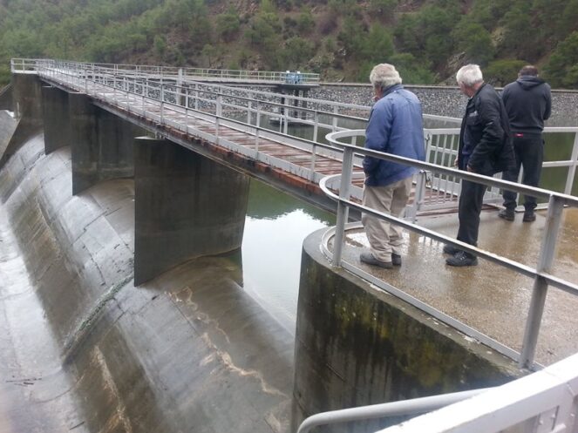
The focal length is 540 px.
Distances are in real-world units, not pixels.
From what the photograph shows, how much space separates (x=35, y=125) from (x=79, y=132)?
13829 mm

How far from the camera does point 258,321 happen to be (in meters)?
10.9

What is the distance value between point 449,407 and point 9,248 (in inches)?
874

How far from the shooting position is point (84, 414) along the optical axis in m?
11.1

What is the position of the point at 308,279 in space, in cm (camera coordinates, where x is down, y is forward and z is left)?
(56, 480, -17)

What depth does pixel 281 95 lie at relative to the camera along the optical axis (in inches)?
390

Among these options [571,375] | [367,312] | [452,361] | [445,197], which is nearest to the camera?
[571,375]

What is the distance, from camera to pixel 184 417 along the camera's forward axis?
935 centimetres

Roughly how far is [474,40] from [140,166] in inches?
2994

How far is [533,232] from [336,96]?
47019 mm

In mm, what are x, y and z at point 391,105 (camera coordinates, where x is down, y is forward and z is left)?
(-896, 4407, -831)

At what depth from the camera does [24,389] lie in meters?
12.2

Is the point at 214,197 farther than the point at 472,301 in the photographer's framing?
Yes

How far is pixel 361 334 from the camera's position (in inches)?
164

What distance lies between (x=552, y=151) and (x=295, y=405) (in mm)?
32582

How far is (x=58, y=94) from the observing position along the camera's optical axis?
92.2 ft

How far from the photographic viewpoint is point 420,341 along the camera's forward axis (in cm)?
365

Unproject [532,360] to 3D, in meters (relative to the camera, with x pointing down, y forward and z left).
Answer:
(0.81, 3.10, -1.37)

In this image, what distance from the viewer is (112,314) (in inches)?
509

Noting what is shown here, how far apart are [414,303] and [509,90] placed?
3394 millimetres

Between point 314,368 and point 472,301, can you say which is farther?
point 314,368

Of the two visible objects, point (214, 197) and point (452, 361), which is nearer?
point (452, 361)

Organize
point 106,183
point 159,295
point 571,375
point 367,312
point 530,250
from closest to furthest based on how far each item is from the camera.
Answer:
point 571,375, point 367,312, point 530,250, point 159,295, point 106,183
